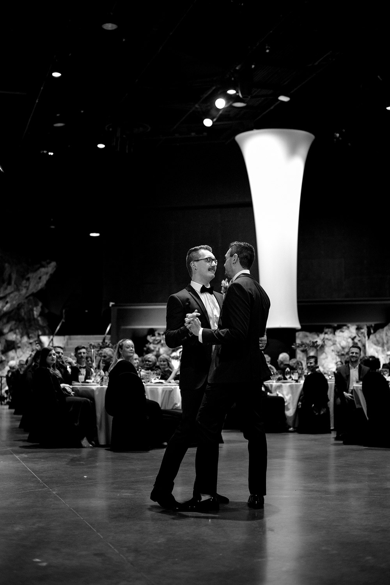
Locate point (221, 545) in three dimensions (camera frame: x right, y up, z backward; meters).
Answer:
(0.12, -1.12, -2.98)

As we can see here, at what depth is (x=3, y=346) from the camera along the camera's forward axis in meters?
20.0

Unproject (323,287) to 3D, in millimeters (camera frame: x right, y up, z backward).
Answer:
(2747, 100, -14344)

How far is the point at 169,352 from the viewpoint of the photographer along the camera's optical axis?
14648 millimetres

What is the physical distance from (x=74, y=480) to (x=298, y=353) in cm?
909

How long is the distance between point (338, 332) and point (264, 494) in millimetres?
10504

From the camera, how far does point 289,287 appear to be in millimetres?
12062

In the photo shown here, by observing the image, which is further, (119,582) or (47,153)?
(47,153)

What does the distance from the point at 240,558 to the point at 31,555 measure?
89 cm

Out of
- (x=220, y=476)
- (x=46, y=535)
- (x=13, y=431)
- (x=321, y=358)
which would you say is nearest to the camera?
(x=46, y=535)

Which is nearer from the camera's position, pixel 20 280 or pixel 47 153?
pixel 47 153

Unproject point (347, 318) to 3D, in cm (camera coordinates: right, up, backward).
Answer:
(319, -55, -1405)

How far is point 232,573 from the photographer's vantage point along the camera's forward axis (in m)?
2.57

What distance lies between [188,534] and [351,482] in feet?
6.44

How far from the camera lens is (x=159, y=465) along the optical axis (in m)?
5.81

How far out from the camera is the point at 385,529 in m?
3.29

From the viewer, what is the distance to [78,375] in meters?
9.10

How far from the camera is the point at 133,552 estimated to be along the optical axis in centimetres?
288

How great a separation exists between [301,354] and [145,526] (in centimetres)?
1047

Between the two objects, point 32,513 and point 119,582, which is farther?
point 32,513

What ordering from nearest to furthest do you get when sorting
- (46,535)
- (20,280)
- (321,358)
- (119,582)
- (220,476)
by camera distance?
(119,582) → (46,535) → (220,476) → (321,358) → (20,280)

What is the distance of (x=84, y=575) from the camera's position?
2574 millimetres

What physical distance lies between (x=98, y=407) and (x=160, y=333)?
24.2 ft
